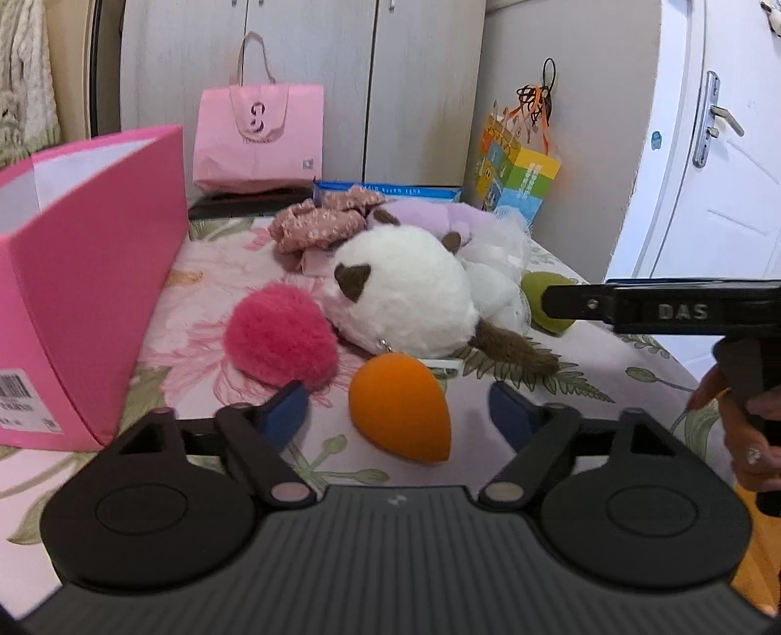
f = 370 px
Prompt: To make the orange sponge at (397, 400) bump the green sponge at (535, 283) by a sideways shove, should the shove go leftward or rightward, as the camera sees it?
Response: rightward

Prompt: From the viewpoint of someone looking back toward the camera, is the white plush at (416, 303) left of the green sponge at (535, 283)?
Response: no

Prompt: The pink box at (93, 217) never gets reached by a sideways scan starting at the image centre if the scan goes which way, right or left?
Response: right

Prompt: Counting the pink pompom and the white plush, how many lie further right in the image than the white plush: one or none?
Response: none

Prompt: Relative to the pink box at (93, 217), is steering to the left a move toward or away from it?
Response: toward

